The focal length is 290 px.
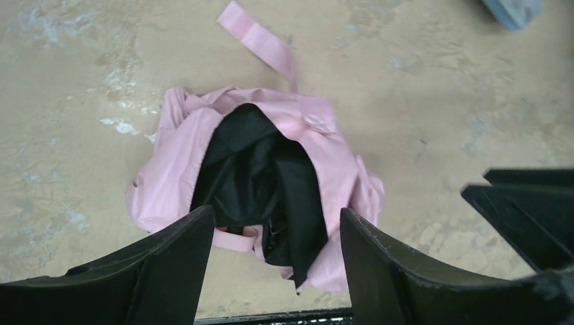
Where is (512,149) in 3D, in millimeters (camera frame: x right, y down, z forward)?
(340, -21, 443)

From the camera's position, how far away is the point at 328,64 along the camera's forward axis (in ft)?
1.187

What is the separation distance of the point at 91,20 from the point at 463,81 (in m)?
0.462

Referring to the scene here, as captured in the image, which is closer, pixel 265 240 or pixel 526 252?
pixel 526 252

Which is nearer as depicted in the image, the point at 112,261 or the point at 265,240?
the point at 112,261

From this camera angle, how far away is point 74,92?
12.35 inches

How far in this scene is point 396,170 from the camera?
1.344 feet

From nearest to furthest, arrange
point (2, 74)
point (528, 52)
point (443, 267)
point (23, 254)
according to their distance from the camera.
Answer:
point (443, 267) < point (2, 74) < point (23, 254) < point (528, 52)

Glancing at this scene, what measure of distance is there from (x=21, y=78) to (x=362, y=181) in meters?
0.366

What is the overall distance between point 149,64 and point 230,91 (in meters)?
0.093

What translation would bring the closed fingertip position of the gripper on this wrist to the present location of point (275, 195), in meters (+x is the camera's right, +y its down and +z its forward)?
(-0.008, 0.006, 0.131)

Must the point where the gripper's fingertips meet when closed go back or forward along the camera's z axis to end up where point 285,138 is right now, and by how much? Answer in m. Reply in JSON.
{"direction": "forward", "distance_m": 0.106}

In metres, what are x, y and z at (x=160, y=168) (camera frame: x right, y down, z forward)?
(-0.127, 0.005, 0.283)

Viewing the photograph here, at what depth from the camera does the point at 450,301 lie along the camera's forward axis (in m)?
0.047

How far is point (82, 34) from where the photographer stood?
0.305 m

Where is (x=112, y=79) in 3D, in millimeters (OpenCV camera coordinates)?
(-197, -92, 318)

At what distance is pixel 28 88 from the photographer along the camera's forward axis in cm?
30.5

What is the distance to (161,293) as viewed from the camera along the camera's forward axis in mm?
86

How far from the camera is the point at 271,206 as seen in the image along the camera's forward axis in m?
0.283

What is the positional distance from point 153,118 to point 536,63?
53.0 centimetres

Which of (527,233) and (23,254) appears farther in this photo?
(23,254)

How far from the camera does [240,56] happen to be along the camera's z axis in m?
0.340

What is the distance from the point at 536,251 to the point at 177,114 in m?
0.343

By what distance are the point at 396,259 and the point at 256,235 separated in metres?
0.296

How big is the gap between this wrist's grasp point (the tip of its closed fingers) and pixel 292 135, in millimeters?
101

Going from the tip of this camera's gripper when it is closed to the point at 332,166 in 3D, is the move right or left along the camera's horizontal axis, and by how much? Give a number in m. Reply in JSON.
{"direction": "right", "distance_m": 0.041}

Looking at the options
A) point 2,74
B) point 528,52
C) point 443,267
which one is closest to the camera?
point 443,267
